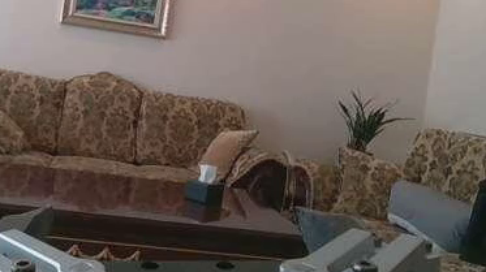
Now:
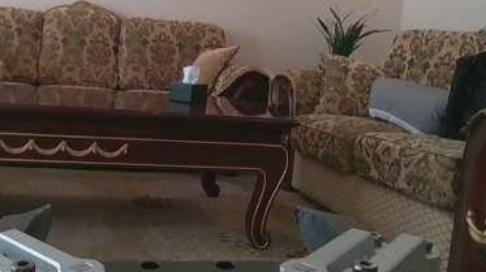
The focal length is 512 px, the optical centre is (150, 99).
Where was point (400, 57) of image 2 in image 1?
[422, 157]
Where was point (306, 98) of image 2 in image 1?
[324, 194]
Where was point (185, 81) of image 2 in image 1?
[202, 179]
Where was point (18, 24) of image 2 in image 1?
[41, 93]
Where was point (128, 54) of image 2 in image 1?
[147, 128]
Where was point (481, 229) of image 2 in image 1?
out of view
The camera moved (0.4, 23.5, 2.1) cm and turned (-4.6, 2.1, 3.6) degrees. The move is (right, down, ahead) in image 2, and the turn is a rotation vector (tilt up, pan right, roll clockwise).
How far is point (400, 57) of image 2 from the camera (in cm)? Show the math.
Same point in image 1: (422, 157)
Lens distortion: small
Corrected for the turn = (422, 157) rotated by (4.6, -2.1, -3.6) degrees = (399, 99)
Shift in y = 99 - 57 = 42 px
Pixels from centre = 99 - 99 = 0 px
Depth = (focal length · move down - pixels from centre · move ahead) / shift = (512 · 23.5 - 0 · 2.1) / 42 = (12032 - 0) / 42 = 12032 / 42 = 286.5 cm
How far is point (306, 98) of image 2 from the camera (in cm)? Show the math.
Same point in image 1: (324, 194)
Lens distortion: small
Corrected for the turn = (324, 194) rotated by (4.6, -2.1, -3.6) degrees = (306, 141)
Shift in y = 141 - 98 = 43 px
Pixels from centre = 141 - 99 = 42 px
Depth = (focal length · move down - pixels from centre · move ahead) / shift = (512 · 23.5 - 42 · 2.1) / 43 = (12032 - 88.2) / 43 = 11943.8 / 43 = 277.8 cm
